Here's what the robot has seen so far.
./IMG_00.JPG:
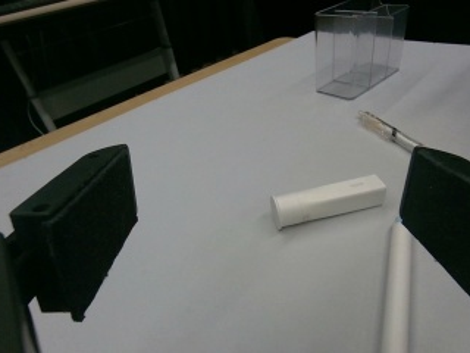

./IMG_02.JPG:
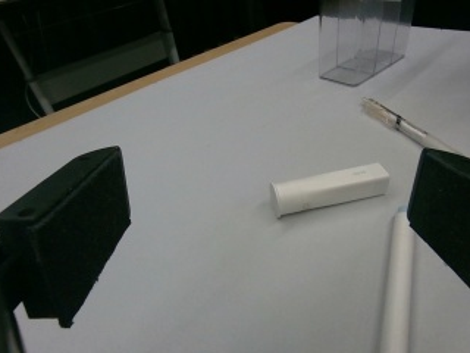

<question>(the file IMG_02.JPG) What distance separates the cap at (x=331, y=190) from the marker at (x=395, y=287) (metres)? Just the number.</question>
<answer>0.081</answer>
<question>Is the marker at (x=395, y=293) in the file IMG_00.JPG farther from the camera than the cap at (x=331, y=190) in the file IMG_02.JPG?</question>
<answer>no</answer>
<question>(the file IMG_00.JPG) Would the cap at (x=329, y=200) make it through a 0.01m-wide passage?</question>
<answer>no</answer>
